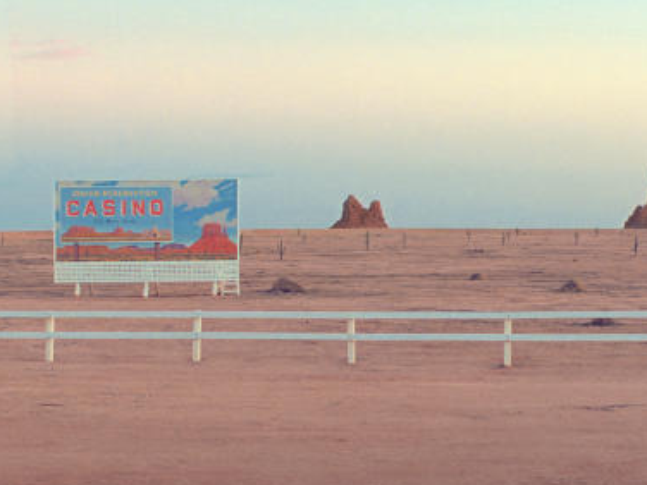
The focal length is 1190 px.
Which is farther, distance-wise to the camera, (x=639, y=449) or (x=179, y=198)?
(x=179, y=198)

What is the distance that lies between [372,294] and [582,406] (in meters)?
26.9

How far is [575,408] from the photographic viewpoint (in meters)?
13.2

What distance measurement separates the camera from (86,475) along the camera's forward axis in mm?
9792

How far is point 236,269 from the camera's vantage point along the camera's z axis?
18908 millimetres

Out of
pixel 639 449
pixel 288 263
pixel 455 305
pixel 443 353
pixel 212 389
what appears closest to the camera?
pixel 639 449

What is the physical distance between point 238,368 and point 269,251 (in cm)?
4832

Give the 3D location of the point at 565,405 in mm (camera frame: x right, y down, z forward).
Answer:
(2750, 1849, 13471)

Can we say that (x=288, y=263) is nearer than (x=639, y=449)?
No

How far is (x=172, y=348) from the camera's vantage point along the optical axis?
21.9 m

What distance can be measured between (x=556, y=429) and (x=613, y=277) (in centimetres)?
3671

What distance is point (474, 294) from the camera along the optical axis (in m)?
38.2

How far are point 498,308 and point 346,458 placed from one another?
72.9 feet

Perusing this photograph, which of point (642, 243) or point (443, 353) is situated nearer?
point (443, 353)

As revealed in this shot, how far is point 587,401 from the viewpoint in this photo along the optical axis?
44.7 ft

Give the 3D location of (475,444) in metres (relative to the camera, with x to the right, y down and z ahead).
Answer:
(1.42, 1.88, 11.03)

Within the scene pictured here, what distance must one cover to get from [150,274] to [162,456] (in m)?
8.24

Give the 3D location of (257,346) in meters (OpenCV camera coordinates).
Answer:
(-1.25, 1.98, 22.75)

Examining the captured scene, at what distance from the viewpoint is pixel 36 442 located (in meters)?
11.3

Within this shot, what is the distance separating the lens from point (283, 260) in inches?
2332

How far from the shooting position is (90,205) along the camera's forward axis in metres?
19.4

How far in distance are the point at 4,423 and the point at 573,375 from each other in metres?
7.56

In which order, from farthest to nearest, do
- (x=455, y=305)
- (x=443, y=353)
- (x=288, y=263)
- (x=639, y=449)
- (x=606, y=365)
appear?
(x=288, y=263), (x=455, y=305), (x=443, y=353), (x=606, y=365), (x=639, y=449)
